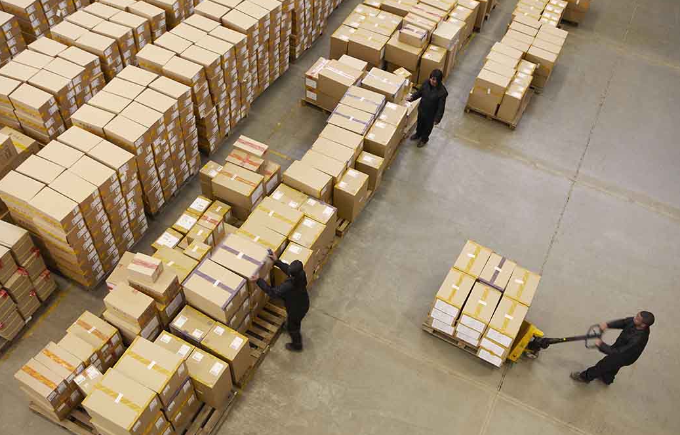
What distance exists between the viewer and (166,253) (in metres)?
6.49

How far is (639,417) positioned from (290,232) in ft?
15.4

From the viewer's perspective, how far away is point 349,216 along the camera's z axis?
25.8 ft

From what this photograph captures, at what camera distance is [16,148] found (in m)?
6.92

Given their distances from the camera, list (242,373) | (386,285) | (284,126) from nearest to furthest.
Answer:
(242,373) < (386,285) < (284,126)

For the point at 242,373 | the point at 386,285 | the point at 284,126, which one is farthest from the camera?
the point at 284,126

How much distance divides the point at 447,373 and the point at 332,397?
1441 millimetres

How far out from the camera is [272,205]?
280 inches

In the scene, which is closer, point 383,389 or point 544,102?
point 383,389

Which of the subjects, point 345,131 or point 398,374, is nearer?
point 398,374

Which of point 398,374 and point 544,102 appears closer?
point 398,374

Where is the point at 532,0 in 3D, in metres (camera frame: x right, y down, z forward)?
(4.02, -4.55, 11.63)

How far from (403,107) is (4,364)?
6309mm

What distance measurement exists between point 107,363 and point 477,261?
447cm

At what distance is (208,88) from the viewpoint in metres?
7.90

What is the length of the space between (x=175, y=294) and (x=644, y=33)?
11.7 metres

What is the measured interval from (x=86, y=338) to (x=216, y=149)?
375 cm

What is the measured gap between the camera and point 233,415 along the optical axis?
618 cm

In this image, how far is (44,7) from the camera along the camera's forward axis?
8.78 meters

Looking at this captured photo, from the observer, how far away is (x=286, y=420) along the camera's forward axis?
6.18 metres

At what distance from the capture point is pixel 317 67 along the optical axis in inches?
364

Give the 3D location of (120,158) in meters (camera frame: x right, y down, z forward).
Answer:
(-2.58, -0.70, 6.57)

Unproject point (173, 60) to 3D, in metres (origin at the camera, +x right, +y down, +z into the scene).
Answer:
(-2.28, -2.15, 7.68)
